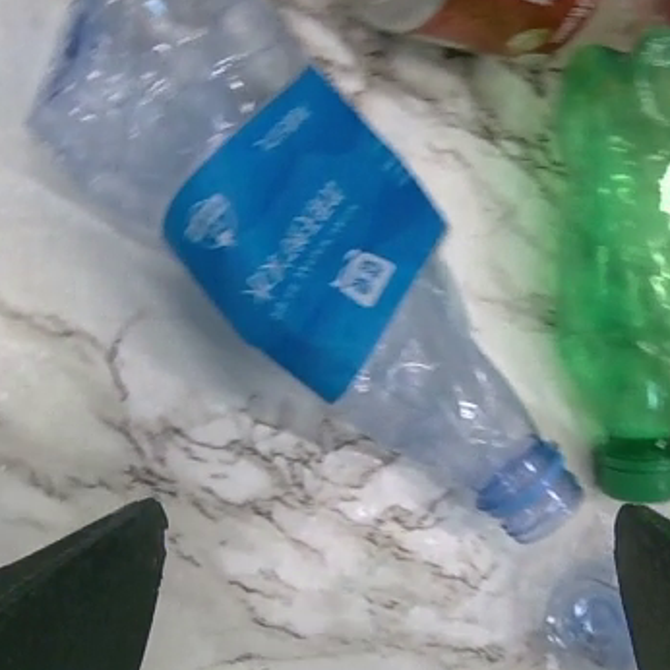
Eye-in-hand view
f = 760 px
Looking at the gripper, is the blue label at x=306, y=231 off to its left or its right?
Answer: Left.
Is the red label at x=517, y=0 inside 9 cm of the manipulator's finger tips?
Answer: No.
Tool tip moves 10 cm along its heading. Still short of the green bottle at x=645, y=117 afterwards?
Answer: Yes.
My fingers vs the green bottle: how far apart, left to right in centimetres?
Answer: Right: 7.8 cm.
